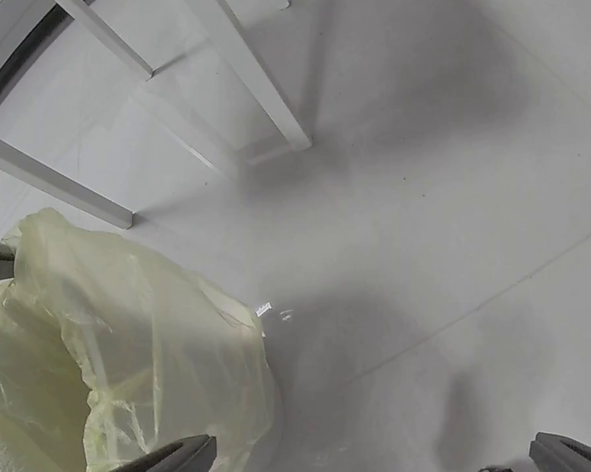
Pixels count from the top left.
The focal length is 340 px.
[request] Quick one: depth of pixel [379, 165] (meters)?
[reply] 0.403 m.
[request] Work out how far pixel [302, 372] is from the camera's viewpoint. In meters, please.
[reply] 0.359 m.
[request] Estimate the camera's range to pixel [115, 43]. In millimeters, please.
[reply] 635 mm.
